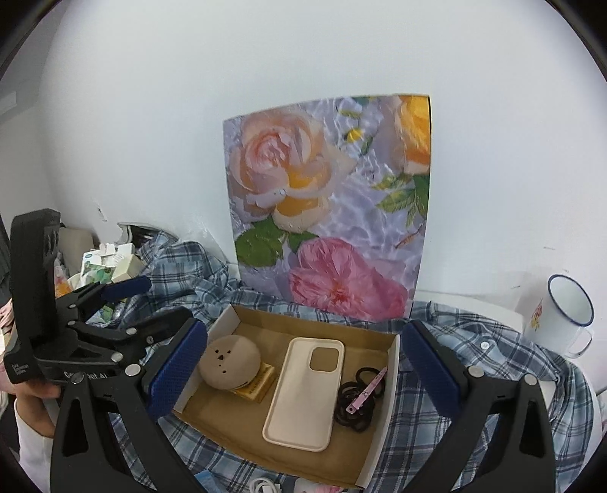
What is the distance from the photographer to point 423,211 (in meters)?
0.231

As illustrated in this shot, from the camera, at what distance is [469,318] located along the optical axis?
9.80 inches

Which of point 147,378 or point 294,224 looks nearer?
point 147,378

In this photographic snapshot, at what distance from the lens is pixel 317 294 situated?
1.128 feet

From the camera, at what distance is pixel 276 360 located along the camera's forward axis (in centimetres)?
28.2

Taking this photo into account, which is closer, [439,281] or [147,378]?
[147,378]

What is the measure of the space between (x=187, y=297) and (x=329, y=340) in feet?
0.922

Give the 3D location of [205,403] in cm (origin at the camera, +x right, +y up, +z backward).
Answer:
(-12.3, -19.0, -23.1)

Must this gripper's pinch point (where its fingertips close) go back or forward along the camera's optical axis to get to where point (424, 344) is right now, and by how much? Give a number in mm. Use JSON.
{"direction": "back", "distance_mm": 46}

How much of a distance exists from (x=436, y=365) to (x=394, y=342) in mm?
190

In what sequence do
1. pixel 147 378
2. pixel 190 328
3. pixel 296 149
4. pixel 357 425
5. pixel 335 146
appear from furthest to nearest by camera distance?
pixel 296 149 → pixel 335 146 → pixel 357 425 → pixel 190 328 → pixel 147 378

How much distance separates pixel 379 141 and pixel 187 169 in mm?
365

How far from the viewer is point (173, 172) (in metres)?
0.423

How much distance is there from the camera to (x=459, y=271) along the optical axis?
12.08 inches

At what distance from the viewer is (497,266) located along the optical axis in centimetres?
27.2

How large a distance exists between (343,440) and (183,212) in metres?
0.515

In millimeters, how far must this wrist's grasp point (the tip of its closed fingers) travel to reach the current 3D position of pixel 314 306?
232

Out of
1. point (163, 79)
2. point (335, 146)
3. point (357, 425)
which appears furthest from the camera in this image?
point (163, 79)

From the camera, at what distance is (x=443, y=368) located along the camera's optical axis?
2.63 inches

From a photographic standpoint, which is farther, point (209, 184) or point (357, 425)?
point (209, 184)

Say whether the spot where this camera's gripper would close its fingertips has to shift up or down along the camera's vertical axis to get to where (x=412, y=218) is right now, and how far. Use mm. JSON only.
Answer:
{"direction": "up", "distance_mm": 75}

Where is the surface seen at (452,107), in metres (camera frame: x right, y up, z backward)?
(0.179, 0.175, -0.196)

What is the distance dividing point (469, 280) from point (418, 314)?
0.119m

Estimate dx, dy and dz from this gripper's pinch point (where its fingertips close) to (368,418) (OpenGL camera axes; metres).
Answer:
(0.066, -0.134, -0.061)

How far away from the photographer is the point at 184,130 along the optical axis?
0.357m

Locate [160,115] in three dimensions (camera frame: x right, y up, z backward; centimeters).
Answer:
(-29.8, 28.9, -35.7)

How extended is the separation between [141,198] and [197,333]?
616 millimetres
